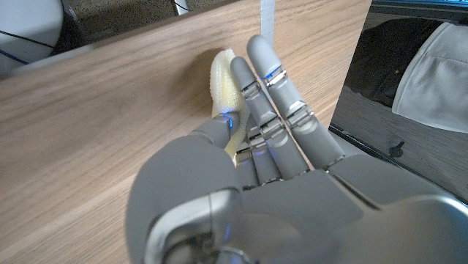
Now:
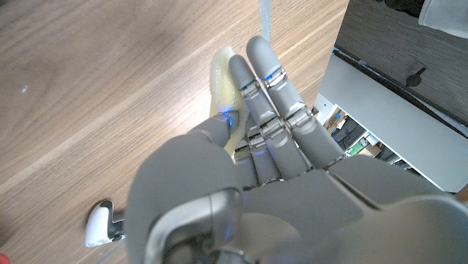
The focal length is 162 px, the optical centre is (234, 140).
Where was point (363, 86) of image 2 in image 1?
[350, 153]
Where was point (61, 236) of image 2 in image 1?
out of view
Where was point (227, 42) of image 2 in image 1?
hidden
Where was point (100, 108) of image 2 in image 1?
[49, 215]
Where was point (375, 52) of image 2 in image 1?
[356, 125]
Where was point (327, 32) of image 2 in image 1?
[322, 118]
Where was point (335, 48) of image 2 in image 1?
hidden
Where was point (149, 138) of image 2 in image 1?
[116, 241]
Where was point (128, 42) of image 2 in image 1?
[106, 139]
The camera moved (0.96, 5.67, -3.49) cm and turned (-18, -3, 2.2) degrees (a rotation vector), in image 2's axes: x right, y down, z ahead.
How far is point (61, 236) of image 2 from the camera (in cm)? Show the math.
Match in image 1: out of view, so can't triangulate
Estimated depth ~ 32.8 cm
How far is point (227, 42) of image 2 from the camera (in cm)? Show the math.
Match in image 1: hidden, so can't triangulate
Estimated depth ~ 24.6 cm
